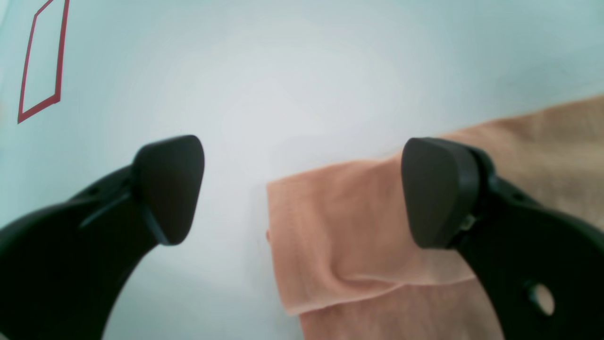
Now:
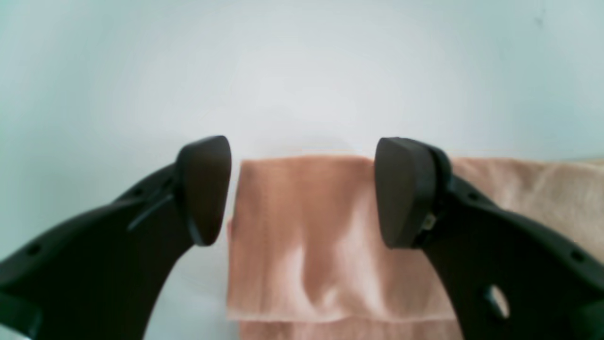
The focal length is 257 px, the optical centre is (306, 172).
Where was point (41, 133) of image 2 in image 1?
[148, 98]
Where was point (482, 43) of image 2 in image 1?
out of view
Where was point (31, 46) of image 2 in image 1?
[133, 46]
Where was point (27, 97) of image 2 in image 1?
[136, 79]
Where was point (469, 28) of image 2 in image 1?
out of view
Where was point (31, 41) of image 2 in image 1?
[133, 43]
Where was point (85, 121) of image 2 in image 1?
[175, 80]
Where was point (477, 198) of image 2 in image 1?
on the gripper
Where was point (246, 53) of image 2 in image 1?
out of view
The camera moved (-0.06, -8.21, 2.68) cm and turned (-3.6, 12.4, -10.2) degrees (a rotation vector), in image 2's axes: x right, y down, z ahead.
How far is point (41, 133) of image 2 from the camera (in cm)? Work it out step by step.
Match in image 1: (148, 98)
Lens distortion: small
Without the rotation = (148, 98) rotated by (3.6, -12.4, 10.2) degrees = (74, 27)
Disparity in y = 27 − 133 = -106 px
Pixels from centre = 27 − 172 = -145 px
Depth = (focal length × move down − pixels from centre × move ahead) ÷ disparity = (257 × (-8.21) − (-145) × 2.68) ÷ (-106) = (-2109.97 − (-388.6)) ÷ (-106) = -1721.37 ÷ (-106) = 16.2 cm
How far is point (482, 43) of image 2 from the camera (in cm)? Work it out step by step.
Match in image 1: out of view, so can't triangulate
Estimated depth ≈ 12.6 cm
